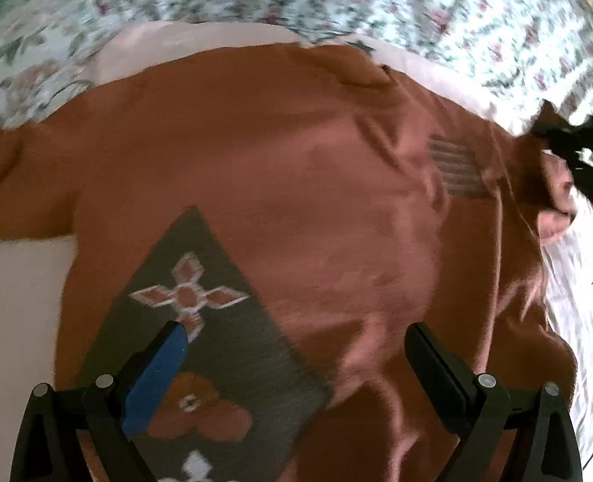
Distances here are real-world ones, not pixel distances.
The estimated distance from the spot at pixel (123, 59) to the spot at pixel (408, 71) is 40.3 cm.
The distance between the camera and the spot at pixel (123, 59) comes out to 23.3 cm.
The range from the camera to the spot at pixel (234, 298) is 17.0 cm.
Going straight from the spot at pixel (242, 23) to the spot at pixel (445, 312) covers 45.1 cm.
Between the spot at pixel (408, 71) and the spot at pixel (445, 312), the one that comes first in depth is the spot at pixel (445, 312).
The spot at pixel (196, 257) has a depth from the camera of 17.4 cm.
Straight-line distance, the spot at pixel (196, 257) to the spot at pixel (292, 231): 7.3 cm.
